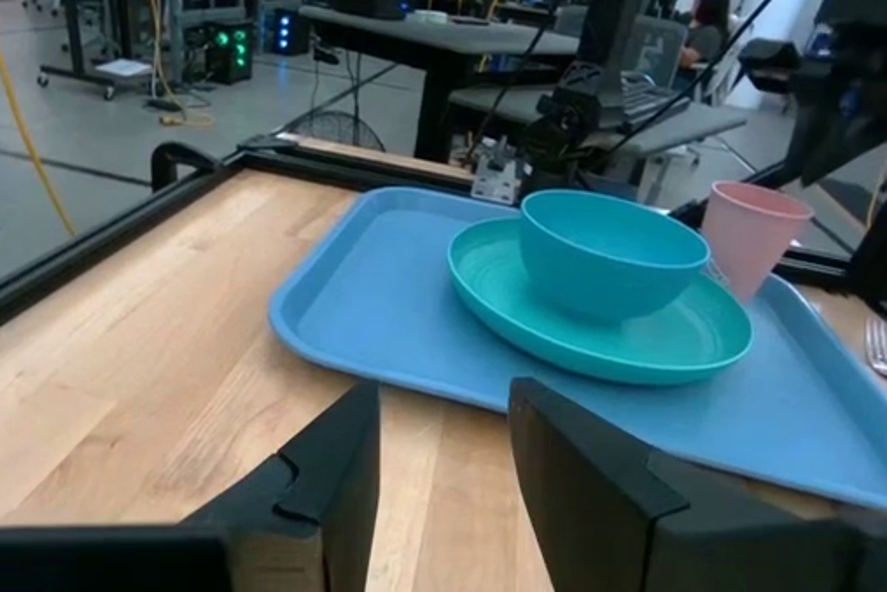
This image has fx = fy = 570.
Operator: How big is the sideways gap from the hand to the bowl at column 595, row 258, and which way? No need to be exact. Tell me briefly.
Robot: Probably 0.14 metres right.
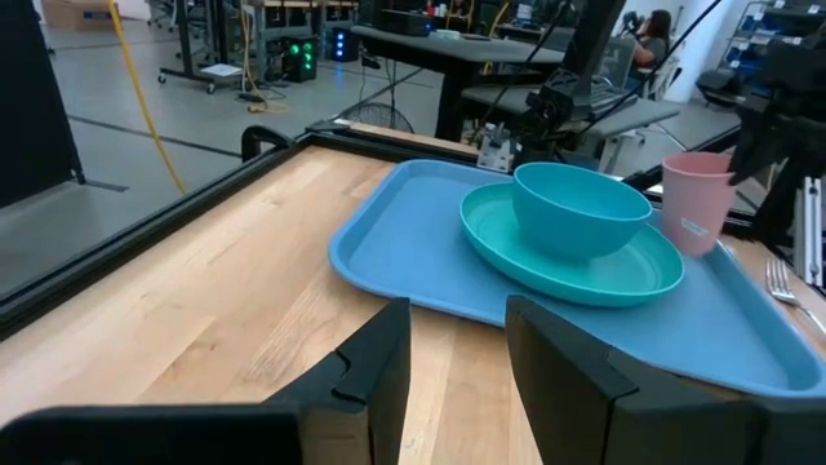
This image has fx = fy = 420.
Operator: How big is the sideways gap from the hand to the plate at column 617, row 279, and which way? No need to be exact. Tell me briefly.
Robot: Probably 0.21 metres right.
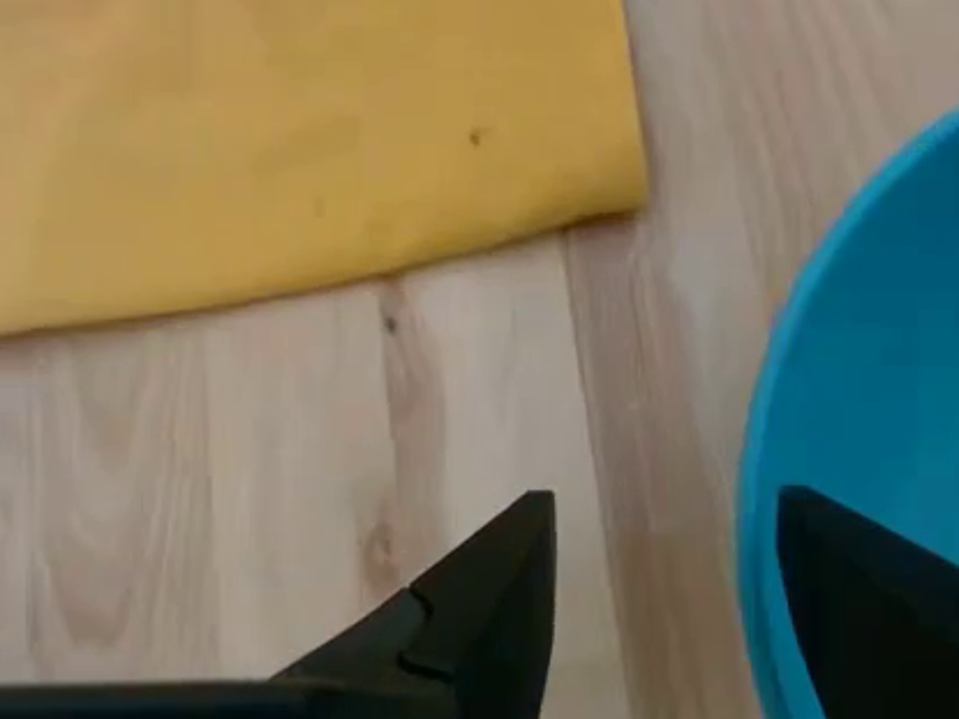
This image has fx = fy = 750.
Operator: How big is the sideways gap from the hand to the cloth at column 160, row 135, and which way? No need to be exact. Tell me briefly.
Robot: Probably 0.12 metres left.
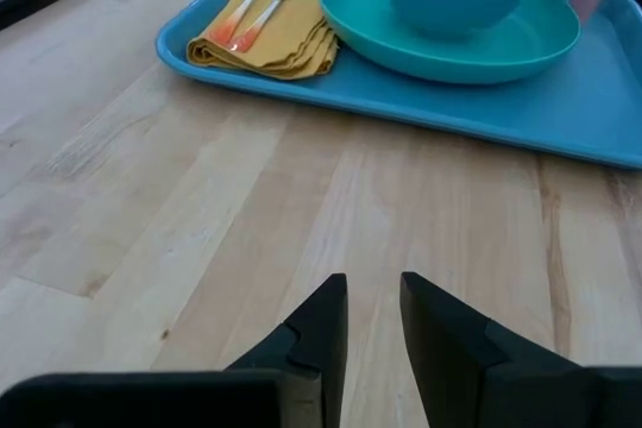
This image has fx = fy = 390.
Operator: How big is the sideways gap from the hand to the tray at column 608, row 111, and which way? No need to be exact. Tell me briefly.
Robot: Probably 0.22 metres right.
